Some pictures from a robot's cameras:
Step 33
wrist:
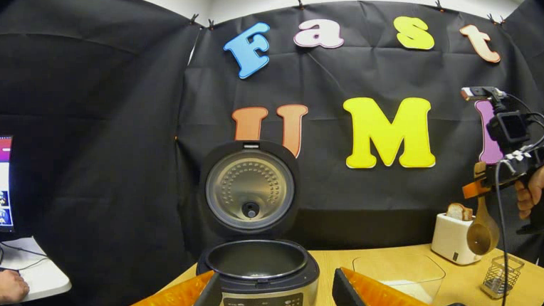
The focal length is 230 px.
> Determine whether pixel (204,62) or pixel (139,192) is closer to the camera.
pixel (139,192)
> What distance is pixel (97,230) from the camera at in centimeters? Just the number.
61
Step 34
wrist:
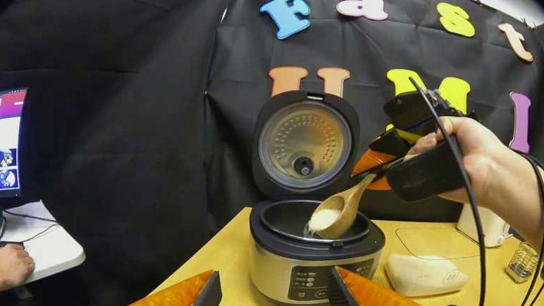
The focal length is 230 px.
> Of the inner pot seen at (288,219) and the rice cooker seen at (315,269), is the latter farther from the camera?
No
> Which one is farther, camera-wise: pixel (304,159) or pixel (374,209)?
pixel (374,209)
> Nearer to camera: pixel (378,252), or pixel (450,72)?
pixel (378,252)
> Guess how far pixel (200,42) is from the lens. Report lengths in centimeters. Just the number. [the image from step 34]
86
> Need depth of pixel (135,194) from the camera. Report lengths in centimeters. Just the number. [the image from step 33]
77
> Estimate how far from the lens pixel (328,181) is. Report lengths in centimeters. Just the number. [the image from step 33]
76
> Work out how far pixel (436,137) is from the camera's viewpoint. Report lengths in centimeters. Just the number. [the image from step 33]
63
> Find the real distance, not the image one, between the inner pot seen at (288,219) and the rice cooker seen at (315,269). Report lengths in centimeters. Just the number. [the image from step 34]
15
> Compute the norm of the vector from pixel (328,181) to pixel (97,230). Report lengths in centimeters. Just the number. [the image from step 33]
90
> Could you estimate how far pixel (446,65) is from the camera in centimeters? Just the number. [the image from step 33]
63
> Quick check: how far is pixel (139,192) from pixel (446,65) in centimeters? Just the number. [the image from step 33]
135
